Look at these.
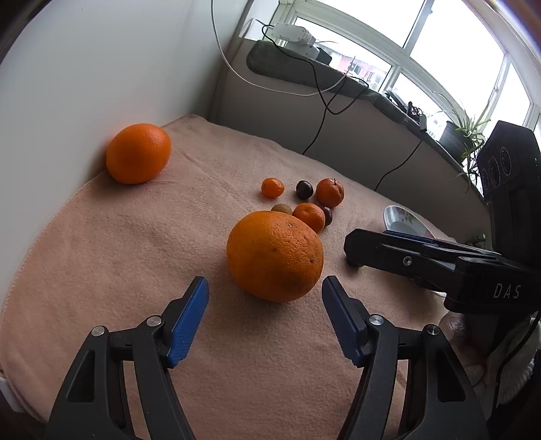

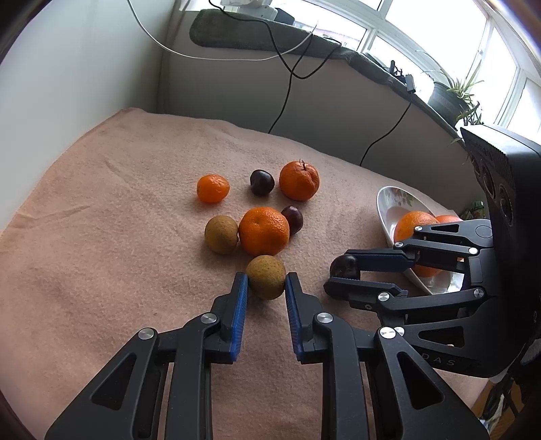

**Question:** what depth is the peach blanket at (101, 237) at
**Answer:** 0.119 meters

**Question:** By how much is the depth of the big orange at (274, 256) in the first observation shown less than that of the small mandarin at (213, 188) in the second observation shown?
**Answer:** 0.039 meters

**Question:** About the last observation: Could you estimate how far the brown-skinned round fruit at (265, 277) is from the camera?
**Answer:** 0.120 meters

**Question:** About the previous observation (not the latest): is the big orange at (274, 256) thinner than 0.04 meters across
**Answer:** No

